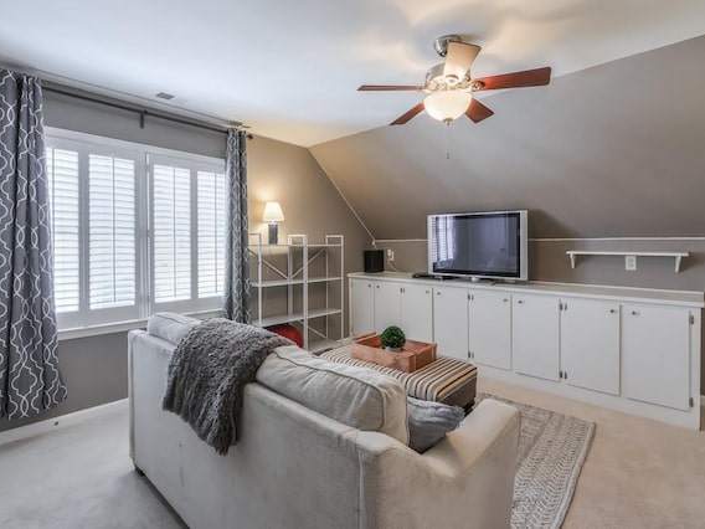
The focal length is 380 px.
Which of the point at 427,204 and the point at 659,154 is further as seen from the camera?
the point at 427,204

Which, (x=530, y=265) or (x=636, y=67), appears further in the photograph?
(x=530, y=265)

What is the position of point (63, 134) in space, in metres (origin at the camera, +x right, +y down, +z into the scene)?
(-2.11, -0.95, 2.87)

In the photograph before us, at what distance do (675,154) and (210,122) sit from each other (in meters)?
3.87

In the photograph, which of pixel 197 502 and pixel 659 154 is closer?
pixel 197 502

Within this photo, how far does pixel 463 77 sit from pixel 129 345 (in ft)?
8.04

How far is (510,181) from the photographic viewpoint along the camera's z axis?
3.64 meters

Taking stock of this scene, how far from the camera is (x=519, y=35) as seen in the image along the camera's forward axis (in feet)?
6.90

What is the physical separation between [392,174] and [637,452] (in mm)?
3246

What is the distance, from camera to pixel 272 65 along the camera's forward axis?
2539 mm

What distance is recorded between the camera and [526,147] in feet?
10.5

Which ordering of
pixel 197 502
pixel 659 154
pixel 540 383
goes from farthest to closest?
pixel 540 383 → pixel 659 154 → pixel 197 502

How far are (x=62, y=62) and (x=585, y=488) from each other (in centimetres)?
414

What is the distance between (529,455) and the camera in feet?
7.78

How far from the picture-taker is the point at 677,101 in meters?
2.38

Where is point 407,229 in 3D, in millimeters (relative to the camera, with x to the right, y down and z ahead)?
(732, -466, 4976)

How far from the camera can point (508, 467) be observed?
150cm

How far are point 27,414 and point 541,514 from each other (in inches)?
129

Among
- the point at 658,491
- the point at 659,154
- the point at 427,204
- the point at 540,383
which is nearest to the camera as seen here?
the point at 658,491

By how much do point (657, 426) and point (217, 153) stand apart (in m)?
4.38

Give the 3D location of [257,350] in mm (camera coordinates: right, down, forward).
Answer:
(-372, 340, 1516)

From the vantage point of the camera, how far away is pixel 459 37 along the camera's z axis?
6.99ft

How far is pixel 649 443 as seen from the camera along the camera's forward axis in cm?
251
